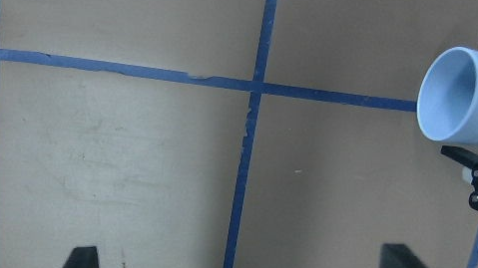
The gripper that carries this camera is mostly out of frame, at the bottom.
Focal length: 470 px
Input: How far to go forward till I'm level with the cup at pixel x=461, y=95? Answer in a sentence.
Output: Counting only the direction the gripper points, the cup at pixel x=461, y=95 is ahead of the jaw tips by 25.2 centimetres.
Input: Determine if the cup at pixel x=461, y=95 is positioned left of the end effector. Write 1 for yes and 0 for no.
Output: 0
